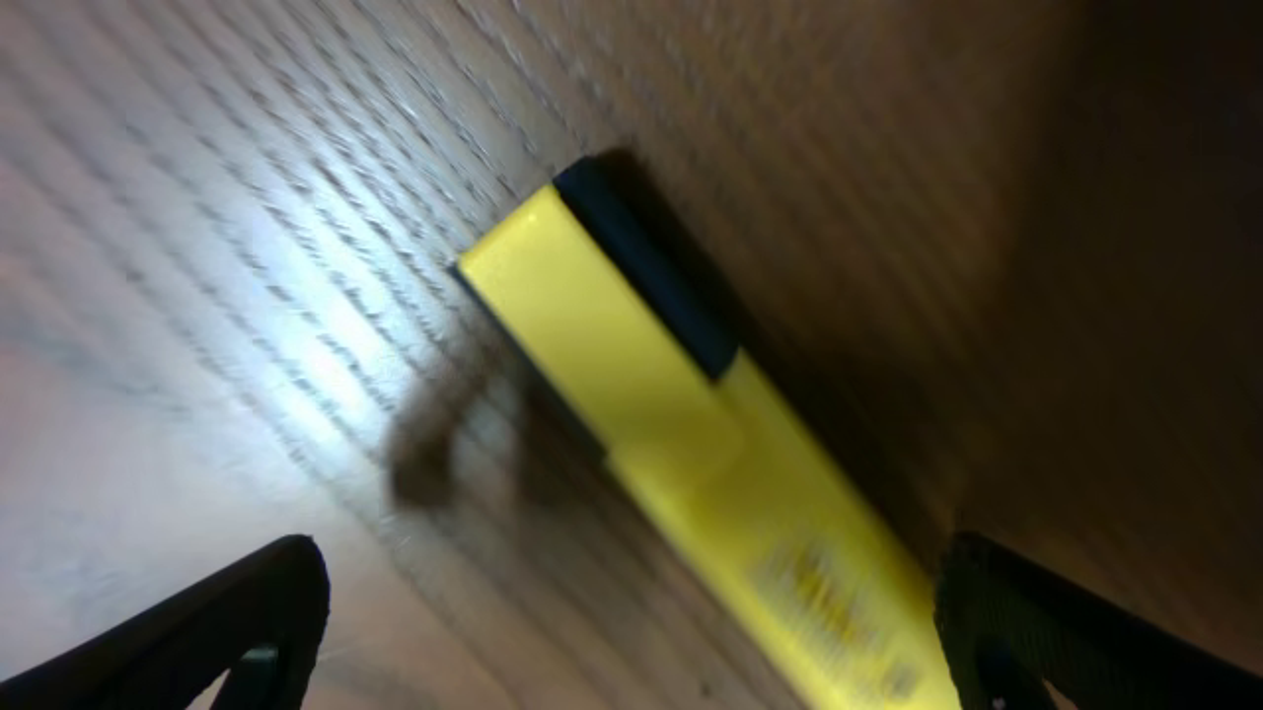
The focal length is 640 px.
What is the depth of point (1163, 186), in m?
0.086
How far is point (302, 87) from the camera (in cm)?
8.8
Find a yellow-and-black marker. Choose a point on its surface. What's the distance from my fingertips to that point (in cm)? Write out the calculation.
Where the fingertips would meet: pixel (624, 587), depth ≈ 9.5 cm
Yellow-and-black marker: pixel (742, 492), depth ≈ 8.7 cm
Forward = object depth − fingertip depth = 8.7 − 9.5 = -0.8 cm
Right of the fingertips ≈ 1.6 cm
Down from the fingertips ≈ -1.6 cm
Straight-line distance = √(forward² + right² + down²) = √((-0.8)² + 1.6² + (-1.6)²) = 2.4 cm
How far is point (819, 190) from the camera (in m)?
0.089
